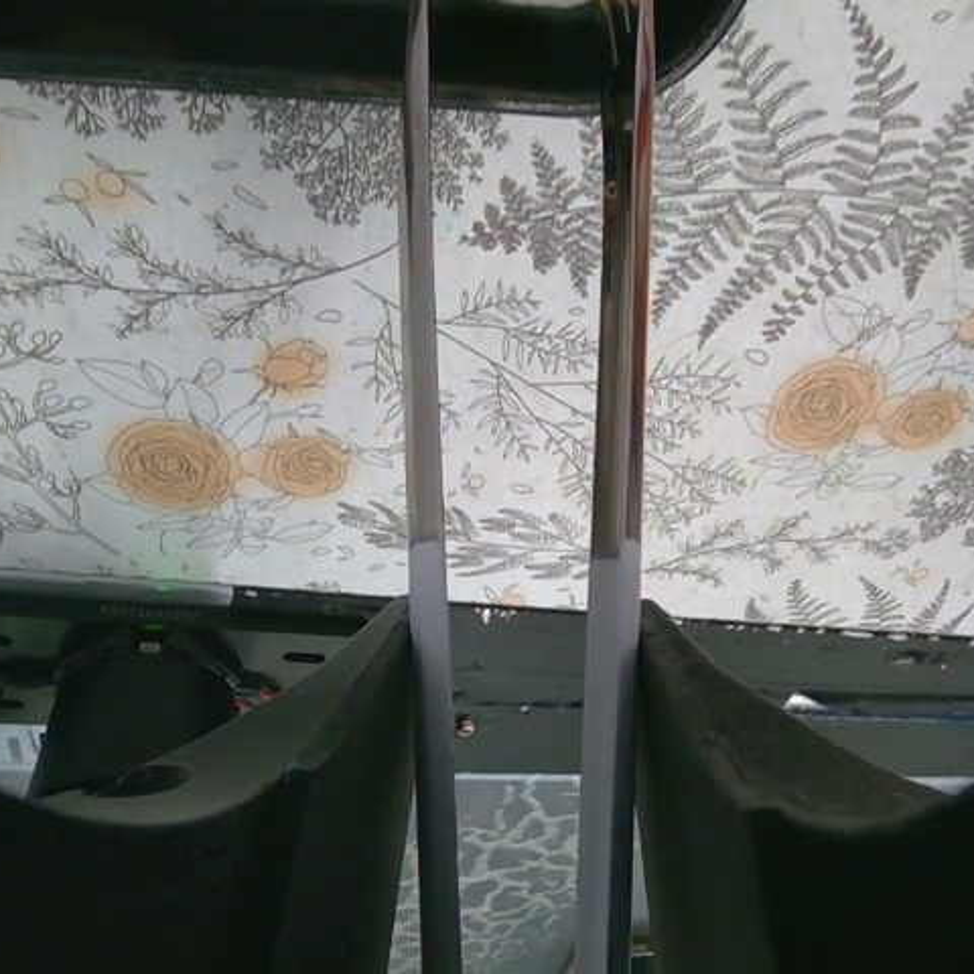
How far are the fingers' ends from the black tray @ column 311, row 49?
approximately 13.0 centimeters
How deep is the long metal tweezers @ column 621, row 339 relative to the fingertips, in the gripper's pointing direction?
approximately 1.6 centimeters
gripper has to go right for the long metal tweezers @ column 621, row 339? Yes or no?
yes
